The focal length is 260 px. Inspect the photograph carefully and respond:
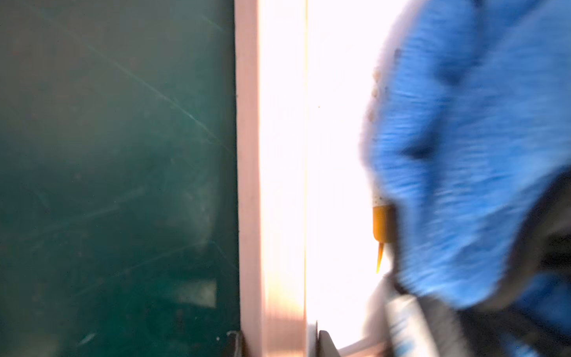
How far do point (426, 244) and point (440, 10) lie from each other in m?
0.078

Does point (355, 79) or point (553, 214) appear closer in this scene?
point (553, 214)

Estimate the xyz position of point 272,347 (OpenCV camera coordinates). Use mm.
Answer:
(-4, 48, 80)

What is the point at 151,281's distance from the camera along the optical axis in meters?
0.083

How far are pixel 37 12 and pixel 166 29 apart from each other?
0.098ft

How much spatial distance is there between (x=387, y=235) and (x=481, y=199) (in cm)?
4.3

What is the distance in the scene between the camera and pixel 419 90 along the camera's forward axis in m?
0.094

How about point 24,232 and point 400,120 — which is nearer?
point 24,232

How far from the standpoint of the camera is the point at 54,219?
0.070 meters

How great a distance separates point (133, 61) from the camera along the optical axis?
0.074 meters

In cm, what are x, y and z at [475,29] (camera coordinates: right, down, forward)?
(6.8, -5.0, 9.5)

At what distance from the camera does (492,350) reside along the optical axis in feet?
0.313

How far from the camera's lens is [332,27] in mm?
95

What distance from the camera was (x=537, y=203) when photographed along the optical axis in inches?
3.02

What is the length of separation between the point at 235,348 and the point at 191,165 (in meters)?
0.054

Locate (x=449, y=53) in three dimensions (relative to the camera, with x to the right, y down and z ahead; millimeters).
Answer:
(59, -42, 96)

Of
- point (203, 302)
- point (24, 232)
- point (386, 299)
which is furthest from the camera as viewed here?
point (386, 299)

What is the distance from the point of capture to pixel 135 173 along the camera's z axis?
0.077 meters

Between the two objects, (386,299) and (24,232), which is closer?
(24,232)

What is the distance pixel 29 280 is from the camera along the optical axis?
2.74 inches

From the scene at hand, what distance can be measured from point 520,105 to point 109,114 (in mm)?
118

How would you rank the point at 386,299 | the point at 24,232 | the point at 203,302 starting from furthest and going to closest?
the point at 386,299 > the point at 203,302 > the point at 24,232

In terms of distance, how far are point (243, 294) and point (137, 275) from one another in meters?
0.033
